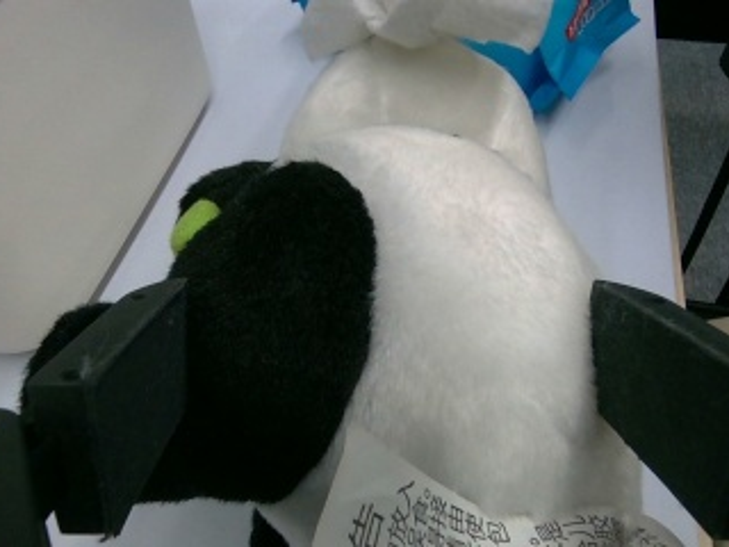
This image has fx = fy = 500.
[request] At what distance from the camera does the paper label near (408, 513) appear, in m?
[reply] approx. 0.077 m
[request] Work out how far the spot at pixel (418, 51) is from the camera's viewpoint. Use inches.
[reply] approx. 6.9 in
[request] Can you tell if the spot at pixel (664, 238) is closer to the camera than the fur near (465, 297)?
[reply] nope
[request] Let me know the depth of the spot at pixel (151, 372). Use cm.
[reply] approx. 7.5 cm
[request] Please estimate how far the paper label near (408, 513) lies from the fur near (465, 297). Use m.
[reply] approx. 0.039 m
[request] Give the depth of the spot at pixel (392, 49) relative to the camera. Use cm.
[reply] approx. 17.6 cm
